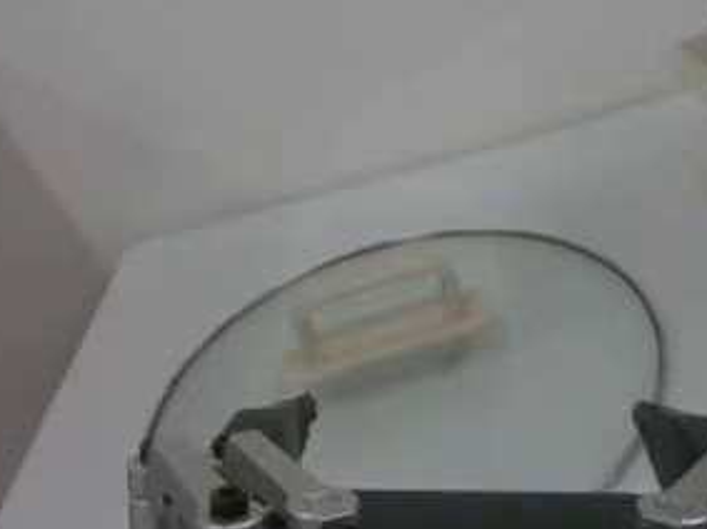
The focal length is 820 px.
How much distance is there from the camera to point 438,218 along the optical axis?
591 mm

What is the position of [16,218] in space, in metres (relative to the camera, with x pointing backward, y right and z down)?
(-0.703, -0.273, -0.039)

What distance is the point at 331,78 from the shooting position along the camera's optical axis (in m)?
0.644

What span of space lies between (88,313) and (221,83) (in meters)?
0.243

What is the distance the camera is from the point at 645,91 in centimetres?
64.7

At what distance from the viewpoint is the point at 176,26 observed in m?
0.624

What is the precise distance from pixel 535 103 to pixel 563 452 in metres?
0.360

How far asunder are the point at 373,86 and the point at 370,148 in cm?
5.3

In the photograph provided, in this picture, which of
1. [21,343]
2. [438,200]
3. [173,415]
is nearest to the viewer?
[173,415]

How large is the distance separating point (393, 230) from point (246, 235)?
5.21 inches

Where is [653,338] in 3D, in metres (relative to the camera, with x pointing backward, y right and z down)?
(-0.411, 0.154, 0.038)

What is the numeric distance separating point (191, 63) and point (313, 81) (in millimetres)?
94

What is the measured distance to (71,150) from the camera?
0.674 meters

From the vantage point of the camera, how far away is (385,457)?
405 millimetres

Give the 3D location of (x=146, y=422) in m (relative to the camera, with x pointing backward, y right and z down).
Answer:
(-0.490, -0.116, 0.089)

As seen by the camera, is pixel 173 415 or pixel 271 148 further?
pixel 271 148

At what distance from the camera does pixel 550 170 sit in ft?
1.955

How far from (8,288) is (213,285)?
233mm

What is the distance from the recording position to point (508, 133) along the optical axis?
0.664m

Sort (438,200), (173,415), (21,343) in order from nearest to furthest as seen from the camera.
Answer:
(173,415), (438,200), (21,343)

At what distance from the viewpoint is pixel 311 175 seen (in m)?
0.685

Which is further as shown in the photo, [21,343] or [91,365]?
[21,343]
